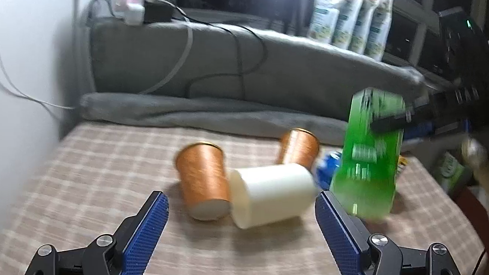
If I'm looking into the lens and want the white cup at (266, 195) moved next to the bottle at (363, 183), do I move it to my left or right?

left

After rotating the photo 90 degrees clockwise, is the white cup at (266, 195) higher or lower than the bottle at (363, 183)?

higher

If someone wrongly assumed the bottle at (363, 183) and the orange paper cup at (200, 163) were equally far from the camera, would they underestimate or overestimate how big the orange paper cup at (200, 163) is compared with the bottle at (363, 183)?

underestimate

